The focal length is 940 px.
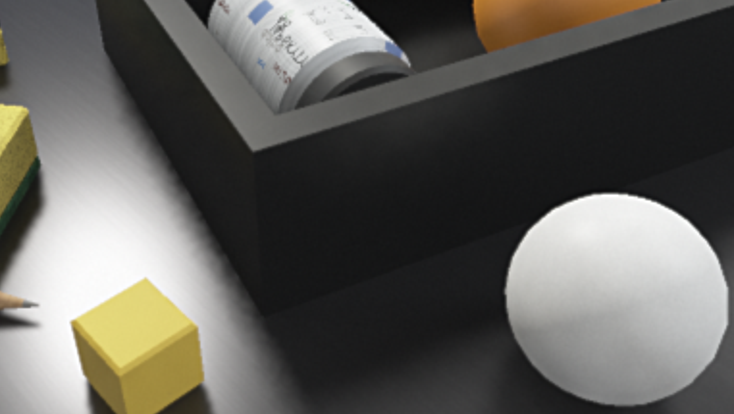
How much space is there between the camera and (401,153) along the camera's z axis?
0.317 meters

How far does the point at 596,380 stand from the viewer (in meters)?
0.282

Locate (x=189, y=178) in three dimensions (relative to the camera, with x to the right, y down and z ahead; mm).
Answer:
(-71, -12, 372)

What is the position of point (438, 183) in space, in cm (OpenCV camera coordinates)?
(2.5, -0.8, 33.6)

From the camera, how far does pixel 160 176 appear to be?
1.278 ft

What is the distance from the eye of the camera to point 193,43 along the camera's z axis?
32.9 centimetres

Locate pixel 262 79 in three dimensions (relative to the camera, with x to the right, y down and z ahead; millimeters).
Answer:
(-41, -50, 367)

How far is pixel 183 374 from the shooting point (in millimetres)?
300

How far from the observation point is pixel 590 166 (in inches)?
14.71

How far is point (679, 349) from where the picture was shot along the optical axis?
275 millimetres

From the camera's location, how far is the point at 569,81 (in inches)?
13.25

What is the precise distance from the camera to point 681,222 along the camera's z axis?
28.9 cm
